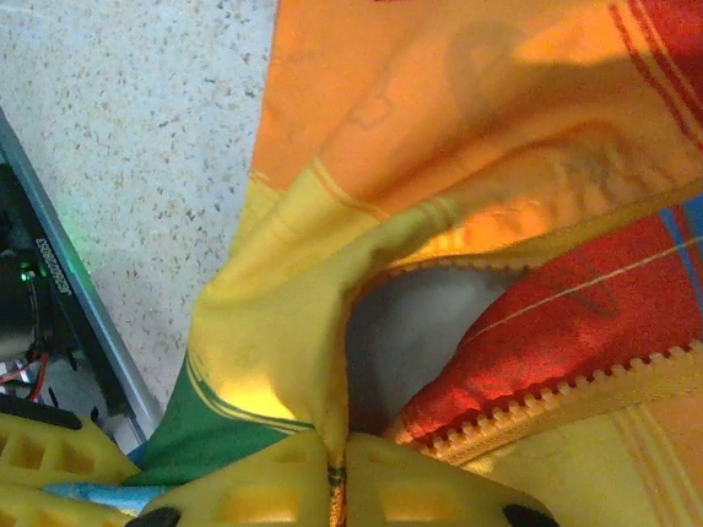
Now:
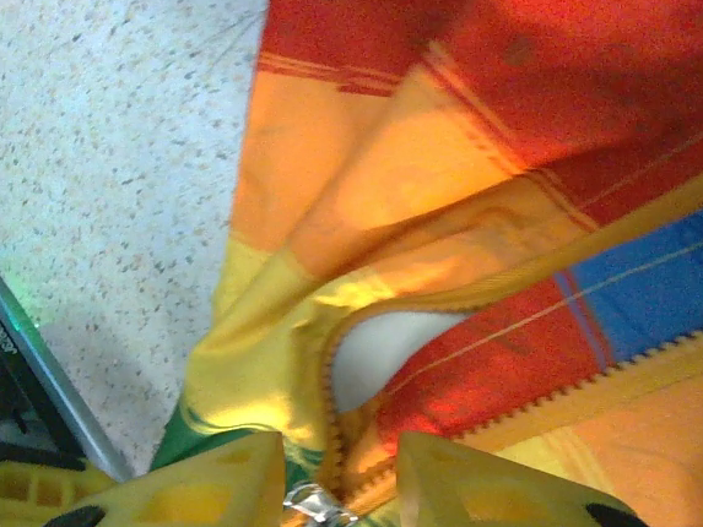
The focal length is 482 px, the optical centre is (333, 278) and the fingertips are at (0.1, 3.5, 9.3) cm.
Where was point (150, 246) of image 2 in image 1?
[182, 193]
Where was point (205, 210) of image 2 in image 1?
[233, 154]
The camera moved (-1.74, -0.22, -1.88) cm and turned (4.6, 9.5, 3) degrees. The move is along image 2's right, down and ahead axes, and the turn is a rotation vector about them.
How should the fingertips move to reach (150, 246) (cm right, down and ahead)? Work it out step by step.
Match in image 1: (182, 193)
Lens distortion: small
Without the rotation = (182, 193) rotated by (-4.6, -9.5, -3) degrees = (87, 239)
Parallax in x = 87 - 150 = -63 px
Pixels from centre = 87 - 333 = -246 px
Depth = (focal length * move right - pixels from centre * move ahead) / parallax = (482 * (-1.74) - (-246) * (-1.88)) / (-63) = (-838.68 - 462.48) / (-63) = -1301.16 / (-63) = 20.7 cm
Right of the camera = (x - centre x) * depth / focal length = (150 - 333) * 20.7 / 482 = -7.9 cm
Down from the camera = (y - centre y) * depth / focal length = (246 - 278) * 20.7 / 482 = -1.4 cm
From the fingertips = (right, down, depth) - fingertips = (-7.9, -1.4, 20.7) - (0.1, 3.5, 9.3) = (-8.0, -4.9, 11.4) cm
Would closing now pinch that exact spot? no
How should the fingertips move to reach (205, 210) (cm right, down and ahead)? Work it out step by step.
Match in image 1: (233, 154)
Lens distortion: small
Without the rotation = (233, 154) rotated by (-4.6, -9.5, -3) degrees = (143, 197)
Parallax in x = 143 - 205 = -62 px
Pixels from centre = 143 - 333 = -190 px
Depth = (focal length * move right - pixels from centre * move ahead) / parallax = (482 * (-1.74) - (-190) * (-1.88)) / (-62) = (-838.68 - 357.2) / (-62) = -1195.88 / (-62) = 19.3 cm
Right of the camera = (x - centre x) * depth / focal length = (205 - 333) * 19.3 / 482 = -5.1 cm
Down from the camera = (y - centre y) * depth / focal length = (210 - 278) * 19.3 / 482 = -2.7 cm
From the fingertips = (right, down, depth) - fingertips = (-5.1, -2.7, 19.3) - (0.1, 3.5, 9.3) = (-5.2, -6.2, 10.0) cm
Would closing now pinch that exact spot? no
